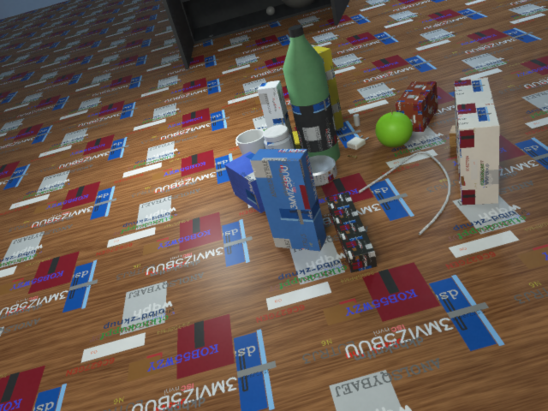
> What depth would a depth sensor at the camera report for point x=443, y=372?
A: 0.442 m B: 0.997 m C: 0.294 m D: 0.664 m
D: 0.664 m
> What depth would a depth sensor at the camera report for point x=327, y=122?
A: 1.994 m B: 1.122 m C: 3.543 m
B: 1.122 m
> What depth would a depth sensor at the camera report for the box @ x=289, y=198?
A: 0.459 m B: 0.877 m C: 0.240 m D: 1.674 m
B: 0.877 m
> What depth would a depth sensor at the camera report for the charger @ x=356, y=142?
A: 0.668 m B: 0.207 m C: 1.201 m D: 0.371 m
C: 1.201 m
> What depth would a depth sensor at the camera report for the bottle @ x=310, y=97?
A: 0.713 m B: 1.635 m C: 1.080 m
C: 1.080 m
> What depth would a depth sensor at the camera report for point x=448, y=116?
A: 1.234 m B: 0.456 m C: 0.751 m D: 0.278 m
A: 1.234 m
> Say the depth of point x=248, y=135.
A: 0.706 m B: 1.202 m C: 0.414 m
B: 1.202 m
